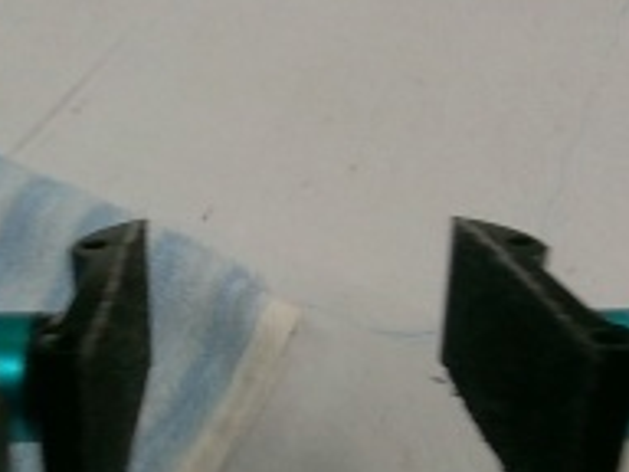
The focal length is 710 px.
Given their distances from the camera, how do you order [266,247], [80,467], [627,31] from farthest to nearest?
[627,31], [266,247], [80,467]

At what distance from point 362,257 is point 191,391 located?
0.052 m

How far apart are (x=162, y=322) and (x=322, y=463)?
1.87 inches

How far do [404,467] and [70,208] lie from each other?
0.102 m

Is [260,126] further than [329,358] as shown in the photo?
Yes

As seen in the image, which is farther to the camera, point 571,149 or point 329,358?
point 571,149

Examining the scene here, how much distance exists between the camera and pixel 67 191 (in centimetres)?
18.0

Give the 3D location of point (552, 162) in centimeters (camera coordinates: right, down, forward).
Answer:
(6.0, -1.9, 19.1)

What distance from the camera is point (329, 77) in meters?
0.209

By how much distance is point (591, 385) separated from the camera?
2.90 inches

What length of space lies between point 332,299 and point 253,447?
39 millimetres

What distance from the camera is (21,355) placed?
7.4 centimetres

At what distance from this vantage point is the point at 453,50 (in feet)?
0.710

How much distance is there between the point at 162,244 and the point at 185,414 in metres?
0.043

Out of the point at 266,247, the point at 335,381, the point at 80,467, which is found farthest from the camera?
the point at 266,247

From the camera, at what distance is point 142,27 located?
0.221 meters

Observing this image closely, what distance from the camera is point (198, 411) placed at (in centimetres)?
14.7

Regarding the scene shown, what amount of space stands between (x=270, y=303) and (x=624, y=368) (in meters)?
0.099

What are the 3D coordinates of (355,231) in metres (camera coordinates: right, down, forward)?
(0.009, -0.001, 0.176)

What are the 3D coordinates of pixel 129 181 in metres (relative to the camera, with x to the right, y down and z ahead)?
(-0.049, -0.014, 0.183)

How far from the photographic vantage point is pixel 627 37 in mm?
221

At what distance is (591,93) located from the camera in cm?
20.7

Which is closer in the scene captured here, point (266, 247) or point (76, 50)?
point (266, 247)
